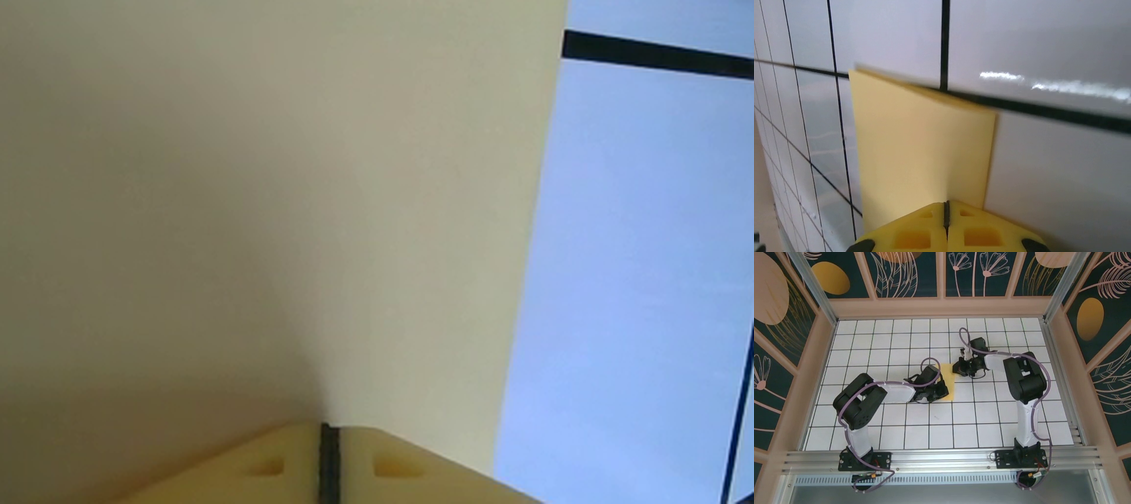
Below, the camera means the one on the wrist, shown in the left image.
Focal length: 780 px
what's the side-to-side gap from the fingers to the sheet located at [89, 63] Something like 0.022 metres left.
